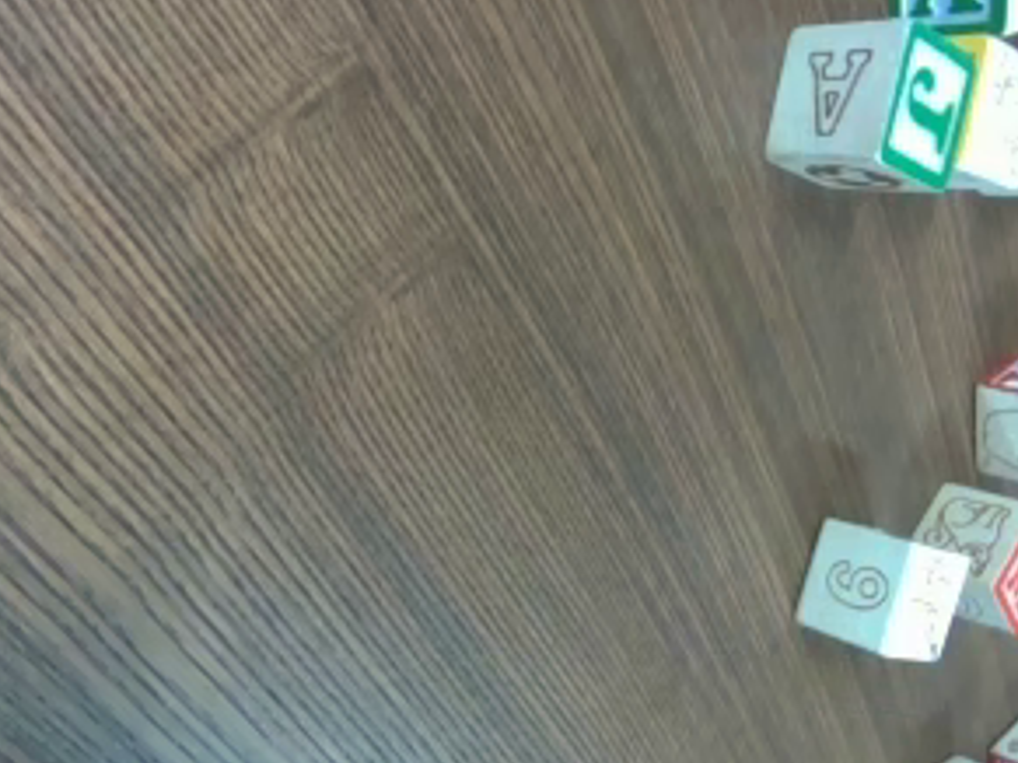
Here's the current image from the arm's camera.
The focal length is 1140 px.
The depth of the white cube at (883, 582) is 0.292 m.
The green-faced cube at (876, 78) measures 0.040 m across.
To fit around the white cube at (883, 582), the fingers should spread 0.037 m.
